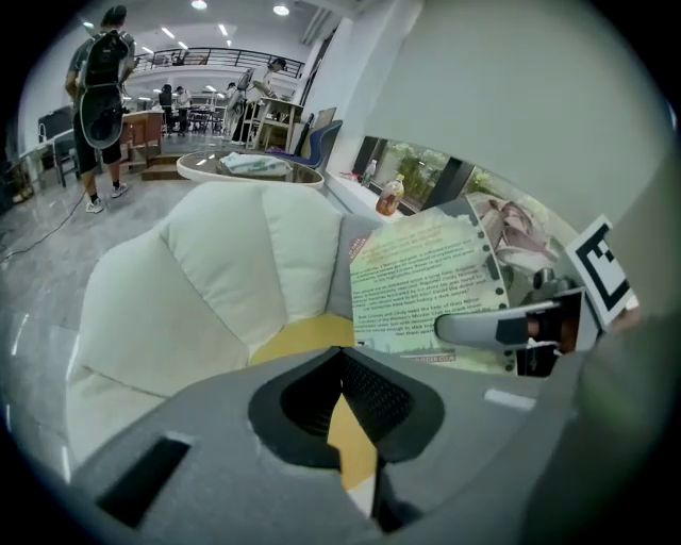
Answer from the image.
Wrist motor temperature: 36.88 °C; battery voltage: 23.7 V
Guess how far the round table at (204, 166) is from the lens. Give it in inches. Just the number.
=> 13.8
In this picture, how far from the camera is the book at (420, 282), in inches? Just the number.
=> 6.2
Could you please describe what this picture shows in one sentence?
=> A wide-angle view from a gripper shows a pale cushioned chair with a printed book or booklet held up beside it, in a large indoor space with a round table and several people in the background.
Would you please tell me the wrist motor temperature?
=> It is 36.88 °C.
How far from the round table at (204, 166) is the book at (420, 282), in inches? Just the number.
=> 24.4
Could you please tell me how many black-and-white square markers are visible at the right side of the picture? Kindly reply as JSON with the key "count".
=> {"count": 1}
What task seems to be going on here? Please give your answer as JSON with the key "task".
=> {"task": "handling a printed book or booklet with a gripper over a cushioned chair"}
